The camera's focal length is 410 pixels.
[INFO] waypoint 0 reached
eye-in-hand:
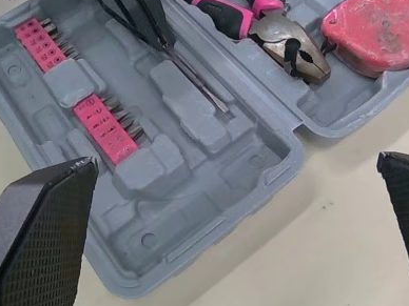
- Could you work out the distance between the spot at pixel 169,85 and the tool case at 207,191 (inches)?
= 2.7
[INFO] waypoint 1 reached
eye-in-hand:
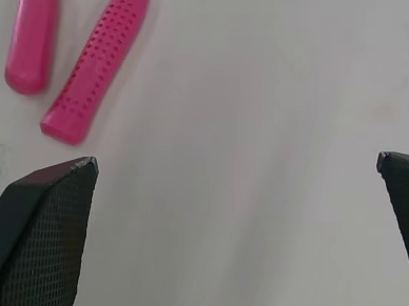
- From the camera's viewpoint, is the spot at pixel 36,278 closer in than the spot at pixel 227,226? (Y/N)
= Y
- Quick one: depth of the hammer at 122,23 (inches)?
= 8.8
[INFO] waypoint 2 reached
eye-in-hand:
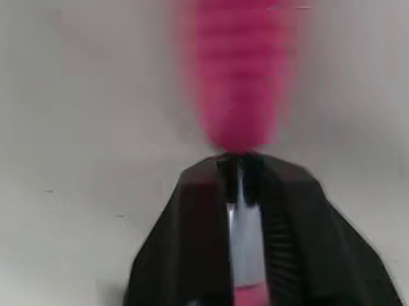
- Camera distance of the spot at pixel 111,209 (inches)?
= 4.6
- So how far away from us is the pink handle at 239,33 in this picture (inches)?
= 2.9
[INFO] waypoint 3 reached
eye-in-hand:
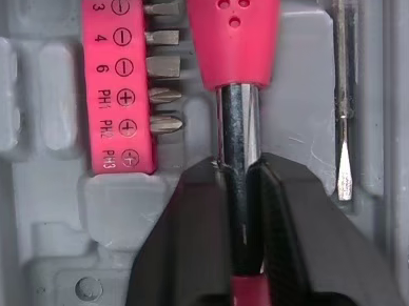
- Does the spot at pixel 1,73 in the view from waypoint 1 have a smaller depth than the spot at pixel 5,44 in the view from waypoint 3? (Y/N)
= N
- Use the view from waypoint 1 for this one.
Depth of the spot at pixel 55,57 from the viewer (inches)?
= 9.2
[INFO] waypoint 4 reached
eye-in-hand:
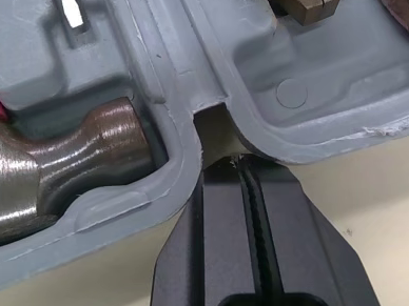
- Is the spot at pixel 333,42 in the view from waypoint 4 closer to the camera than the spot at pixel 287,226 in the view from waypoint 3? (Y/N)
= N
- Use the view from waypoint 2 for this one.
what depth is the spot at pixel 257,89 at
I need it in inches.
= 3.3
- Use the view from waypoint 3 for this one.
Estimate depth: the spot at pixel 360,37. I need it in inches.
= 4.1
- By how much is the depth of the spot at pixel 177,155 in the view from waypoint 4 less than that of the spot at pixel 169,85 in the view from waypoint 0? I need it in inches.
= 6.2
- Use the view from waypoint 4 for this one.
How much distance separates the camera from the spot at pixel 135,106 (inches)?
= 4.0
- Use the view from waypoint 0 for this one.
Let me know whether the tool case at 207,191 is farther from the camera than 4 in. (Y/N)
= Y
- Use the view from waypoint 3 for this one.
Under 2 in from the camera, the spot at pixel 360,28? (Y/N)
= N
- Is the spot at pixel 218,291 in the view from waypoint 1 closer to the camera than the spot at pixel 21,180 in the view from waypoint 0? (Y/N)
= N
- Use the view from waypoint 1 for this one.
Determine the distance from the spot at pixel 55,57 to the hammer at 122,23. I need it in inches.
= 1.8
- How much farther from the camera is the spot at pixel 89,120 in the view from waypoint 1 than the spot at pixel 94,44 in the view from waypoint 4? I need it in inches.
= 4.3
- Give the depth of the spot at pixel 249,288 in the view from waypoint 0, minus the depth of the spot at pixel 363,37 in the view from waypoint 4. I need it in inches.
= 3.8
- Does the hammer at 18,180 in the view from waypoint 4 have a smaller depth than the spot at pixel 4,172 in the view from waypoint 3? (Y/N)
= Y
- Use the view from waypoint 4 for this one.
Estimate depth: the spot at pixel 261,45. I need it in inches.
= 4.0
